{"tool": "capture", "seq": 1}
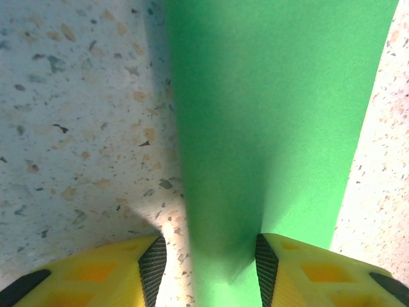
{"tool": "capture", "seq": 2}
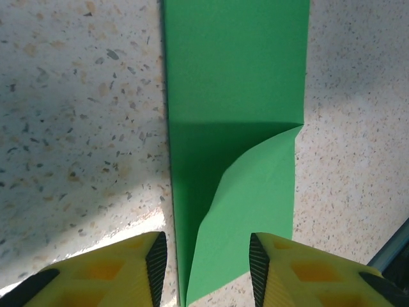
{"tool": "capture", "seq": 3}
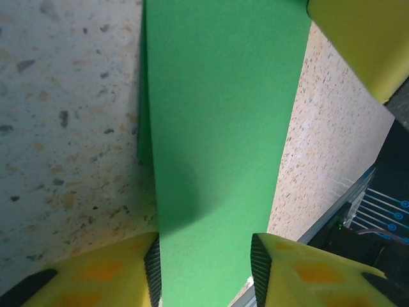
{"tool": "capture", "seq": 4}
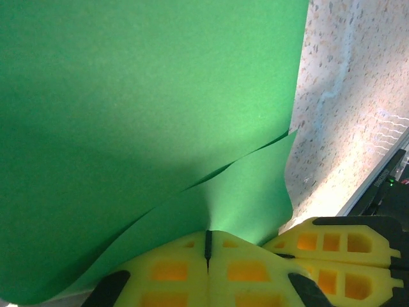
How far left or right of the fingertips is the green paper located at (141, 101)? Left 15 mm.
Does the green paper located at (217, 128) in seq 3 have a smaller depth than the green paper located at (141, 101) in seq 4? No.
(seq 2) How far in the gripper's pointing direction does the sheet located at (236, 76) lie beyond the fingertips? 74 mm.
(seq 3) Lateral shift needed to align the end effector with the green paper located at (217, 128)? Right 4 mm.
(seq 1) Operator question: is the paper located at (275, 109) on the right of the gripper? Yes.
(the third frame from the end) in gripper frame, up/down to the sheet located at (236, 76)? Up 48 mm.
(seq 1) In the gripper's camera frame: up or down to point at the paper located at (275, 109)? Up.
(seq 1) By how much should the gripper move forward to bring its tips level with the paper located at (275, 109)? 18 mm.
